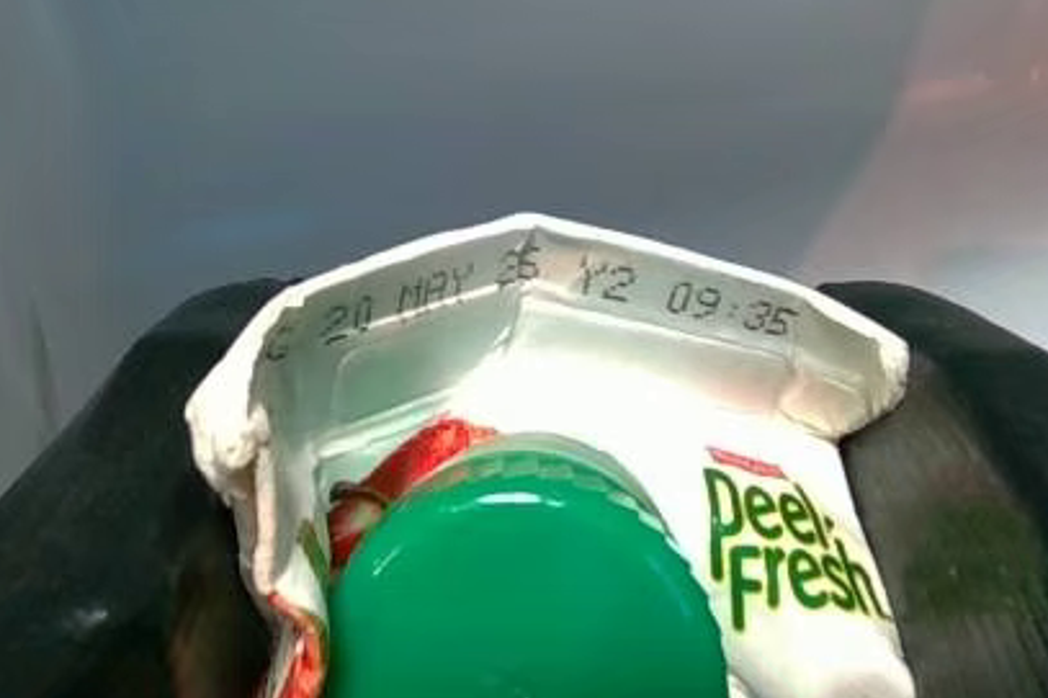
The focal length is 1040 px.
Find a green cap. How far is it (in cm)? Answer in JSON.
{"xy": [526, 647], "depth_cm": 6.4}
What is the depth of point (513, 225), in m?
0.078
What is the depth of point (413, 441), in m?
0.079
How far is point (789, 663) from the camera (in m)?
0.072
